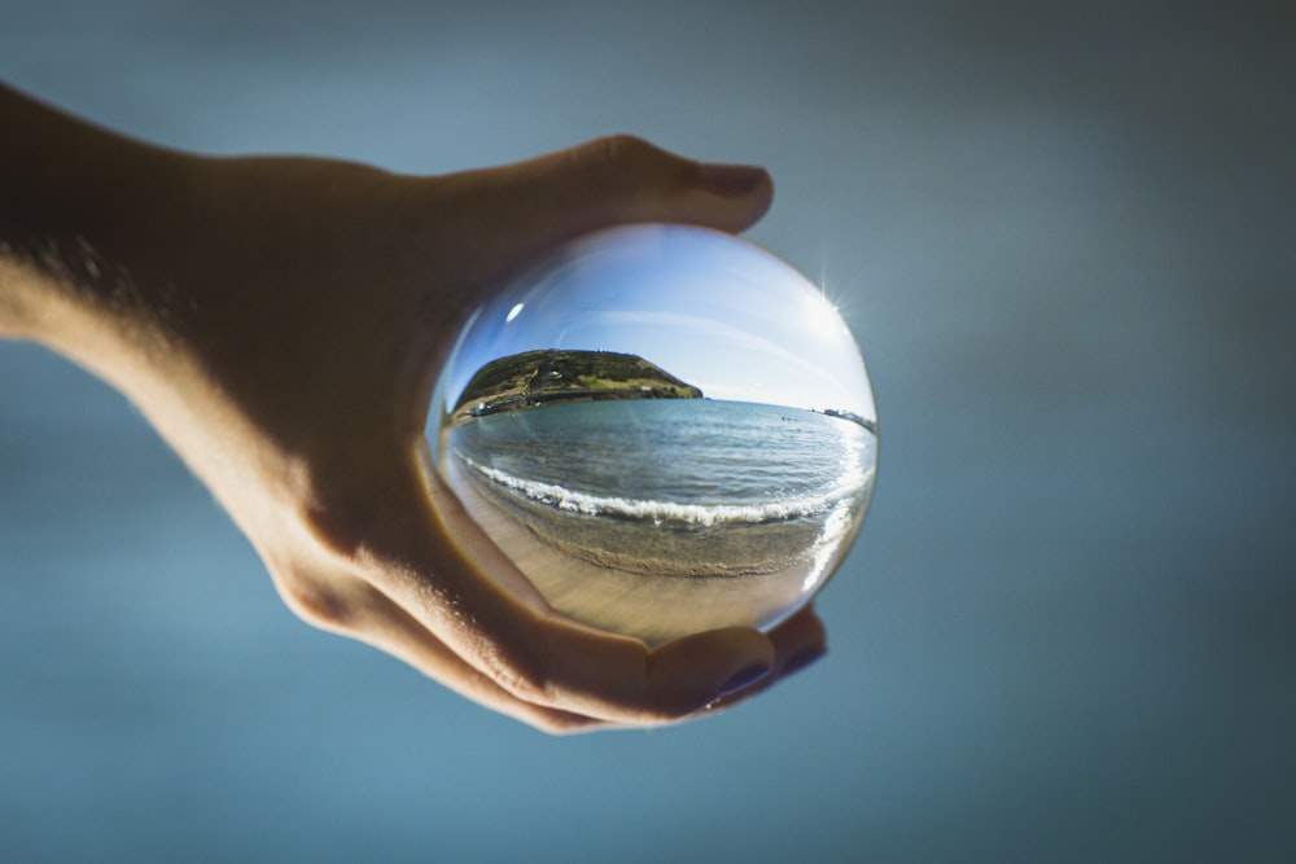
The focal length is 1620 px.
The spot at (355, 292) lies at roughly 285 mm from the camera.
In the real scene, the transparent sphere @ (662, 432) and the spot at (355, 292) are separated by 59 mm, point to point.
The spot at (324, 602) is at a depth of 323 mm.
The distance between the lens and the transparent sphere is 286 mm.
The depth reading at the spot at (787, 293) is 304 mm.
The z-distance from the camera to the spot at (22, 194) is 291 mm.
